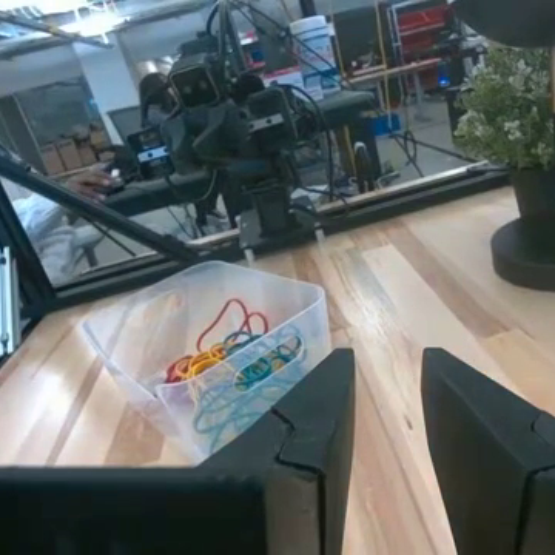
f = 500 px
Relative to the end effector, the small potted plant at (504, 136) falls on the right.
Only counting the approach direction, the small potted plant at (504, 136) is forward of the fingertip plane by 42.0 cm.
